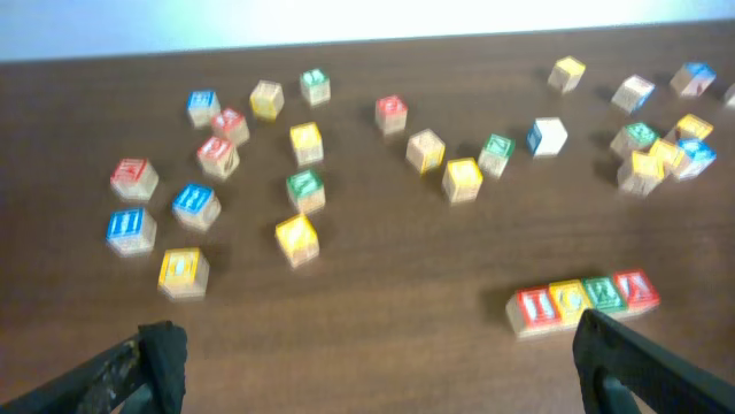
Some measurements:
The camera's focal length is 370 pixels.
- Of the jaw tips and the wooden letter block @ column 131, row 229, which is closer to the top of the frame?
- The wooden letter block @ column 131, row 229 is closer to the top edge than the jaw tips.
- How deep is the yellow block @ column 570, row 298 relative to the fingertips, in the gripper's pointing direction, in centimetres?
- 18.1 cm more.
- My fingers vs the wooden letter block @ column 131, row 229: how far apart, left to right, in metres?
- Probably 0.221 m to the left.
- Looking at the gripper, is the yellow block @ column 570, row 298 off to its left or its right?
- Right, as far as I can tell.
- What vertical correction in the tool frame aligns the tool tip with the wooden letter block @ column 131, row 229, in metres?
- It's 0.099 m down in the gripper's frame.
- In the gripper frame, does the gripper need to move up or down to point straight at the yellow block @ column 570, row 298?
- Move down.
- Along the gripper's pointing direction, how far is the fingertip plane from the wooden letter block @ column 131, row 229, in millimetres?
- The wooden letter block @ column 131, row 229 is 231 mm ahead.
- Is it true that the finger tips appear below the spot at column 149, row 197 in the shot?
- Yes.
